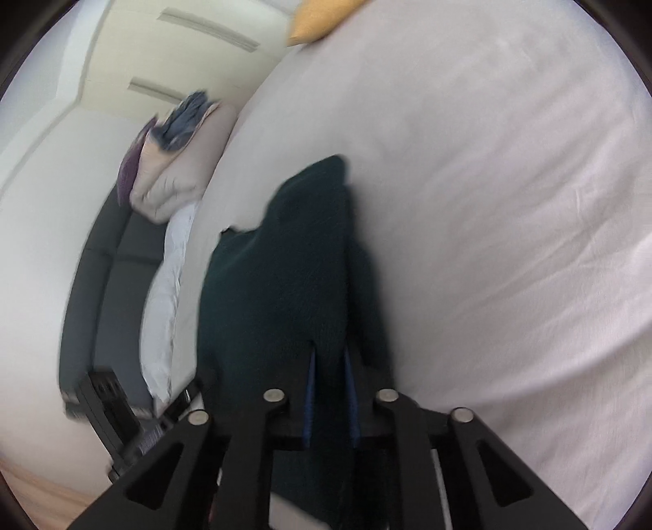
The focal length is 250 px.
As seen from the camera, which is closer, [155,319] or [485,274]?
[485,274]

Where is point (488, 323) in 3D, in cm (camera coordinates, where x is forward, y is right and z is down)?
(12.9, 10.0, 2.8)

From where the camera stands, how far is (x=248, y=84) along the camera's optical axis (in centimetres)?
197.3

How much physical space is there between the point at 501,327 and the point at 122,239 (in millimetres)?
1902

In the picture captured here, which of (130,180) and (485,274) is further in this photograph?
(130,180)

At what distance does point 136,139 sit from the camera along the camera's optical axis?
3.243ft

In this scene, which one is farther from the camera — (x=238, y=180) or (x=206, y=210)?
(x=206, y=210)

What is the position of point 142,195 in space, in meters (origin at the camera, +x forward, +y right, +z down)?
(1.198, -1.145, -0.521)

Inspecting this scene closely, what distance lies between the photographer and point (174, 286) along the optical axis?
1.06 meters

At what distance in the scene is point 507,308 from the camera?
122 mm

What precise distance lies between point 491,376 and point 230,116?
5.888ft

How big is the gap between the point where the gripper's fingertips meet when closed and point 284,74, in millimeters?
1138

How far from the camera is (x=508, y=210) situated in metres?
0.13

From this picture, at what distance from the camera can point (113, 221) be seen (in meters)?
1.24

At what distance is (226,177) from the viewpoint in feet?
2.79

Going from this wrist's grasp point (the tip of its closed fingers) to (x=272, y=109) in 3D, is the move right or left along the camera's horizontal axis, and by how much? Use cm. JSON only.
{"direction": "left", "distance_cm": 17.9}

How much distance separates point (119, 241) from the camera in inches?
49.46

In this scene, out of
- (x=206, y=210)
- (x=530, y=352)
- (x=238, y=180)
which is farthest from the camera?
(x=206, y=210)

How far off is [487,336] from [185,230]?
1411 mm

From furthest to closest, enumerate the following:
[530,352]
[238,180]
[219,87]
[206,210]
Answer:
1. [219,87]
2. [206,210]
3. [238,180]
4. [530,352]

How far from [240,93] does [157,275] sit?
213.0 centimetres

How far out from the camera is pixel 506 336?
11.8cm

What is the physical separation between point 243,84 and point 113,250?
2074 mm

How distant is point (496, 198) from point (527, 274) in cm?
5.8

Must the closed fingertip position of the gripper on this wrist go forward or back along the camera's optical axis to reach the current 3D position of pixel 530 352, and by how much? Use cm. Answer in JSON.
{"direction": "back", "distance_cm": 2.7}

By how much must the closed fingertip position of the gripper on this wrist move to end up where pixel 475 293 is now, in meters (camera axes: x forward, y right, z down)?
(0.012, 0.095, -0.027)

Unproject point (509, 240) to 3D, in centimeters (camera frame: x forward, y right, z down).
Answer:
(12.8, 11.8, -2.4)
